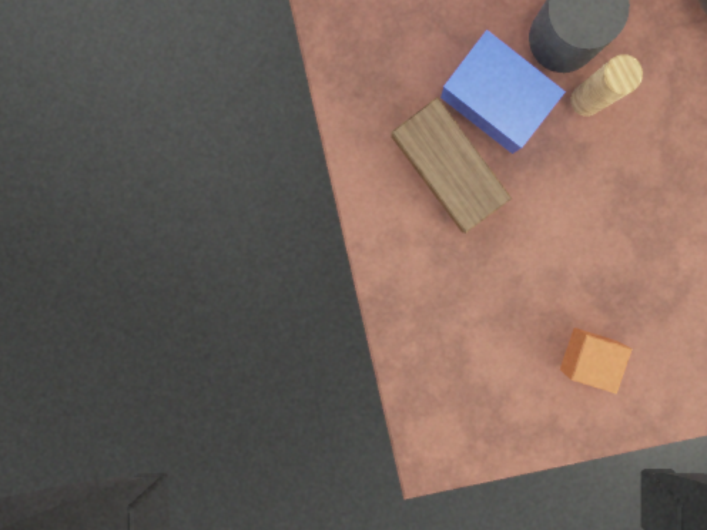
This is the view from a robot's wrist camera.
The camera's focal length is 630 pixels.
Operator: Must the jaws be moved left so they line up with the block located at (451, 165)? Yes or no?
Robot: No.
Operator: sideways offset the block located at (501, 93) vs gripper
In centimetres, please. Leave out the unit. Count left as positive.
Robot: -6.0
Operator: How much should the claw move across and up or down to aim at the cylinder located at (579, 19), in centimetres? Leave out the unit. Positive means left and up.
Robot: (-10.1, 18.3)
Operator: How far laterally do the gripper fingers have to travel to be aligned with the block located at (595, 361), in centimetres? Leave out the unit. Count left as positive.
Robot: -12.2
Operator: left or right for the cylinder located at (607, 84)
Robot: right
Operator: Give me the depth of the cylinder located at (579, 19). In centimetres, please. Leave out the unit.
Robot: 35.9
